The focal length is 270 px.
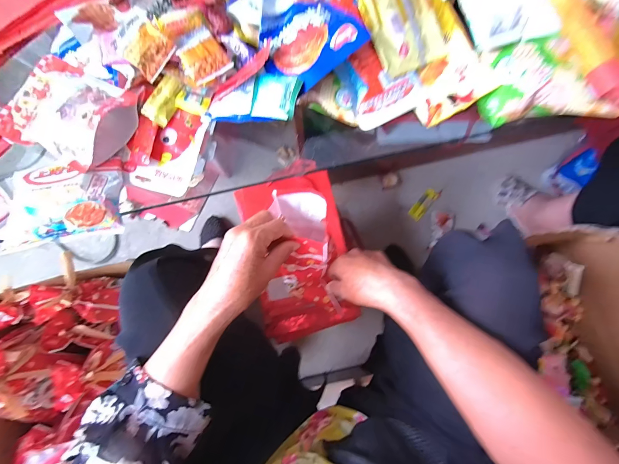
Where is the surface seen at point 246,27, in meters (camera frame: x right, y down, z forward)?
(-0.075, -0.246, 0.331)

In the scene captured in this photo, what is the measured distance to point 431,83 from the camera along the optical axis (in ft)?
1.162

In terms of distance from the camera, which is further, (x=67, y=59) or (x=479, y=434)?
(x=67, y=59)

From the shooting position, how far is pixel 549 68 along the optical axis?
0.319 m

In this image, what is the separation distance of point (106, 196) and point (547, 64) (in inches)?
21.17

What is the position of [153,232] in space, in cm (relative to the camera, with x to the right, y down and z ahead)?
(-47.0, 0.3, 83.0)

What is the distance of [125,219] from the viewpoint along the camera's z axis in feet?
2.695

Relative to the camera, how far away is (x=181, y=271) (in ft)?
1.168

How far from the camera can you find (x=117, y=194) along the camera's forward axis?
0.332 m

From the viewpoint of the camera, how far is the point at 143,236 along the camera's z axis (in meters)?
0.826

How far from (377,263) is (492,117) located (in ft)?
0.756

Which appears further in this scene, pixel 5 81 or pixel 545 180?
pixel 545 180

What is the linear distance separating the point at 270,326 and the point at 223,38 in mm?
475

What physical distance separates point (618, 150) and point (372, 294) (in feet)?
1.962

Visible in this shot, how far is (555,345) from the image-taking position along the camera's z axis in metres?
0.628

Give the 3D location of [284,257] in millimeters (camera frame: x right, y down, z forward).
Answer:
(-30, 30, 326)

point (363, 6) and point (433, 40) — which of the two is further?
point (433, 40)

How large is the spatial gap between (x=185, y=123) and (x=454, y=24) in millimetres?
378

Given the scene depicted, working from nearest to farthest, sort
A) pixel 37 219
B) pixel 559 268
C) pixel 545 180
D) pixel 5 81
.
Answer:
pixel 37 219 → pixel 5 81 → pixel 559 268 → pixel 545 180

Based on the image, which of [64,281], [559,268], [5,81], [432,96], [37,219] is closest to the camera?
[37,219]

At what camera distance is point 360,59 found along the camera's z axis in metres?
0.337

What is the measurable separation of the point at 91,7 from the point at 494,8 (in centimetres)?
49.7

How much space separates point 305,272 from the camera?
1.306 ft
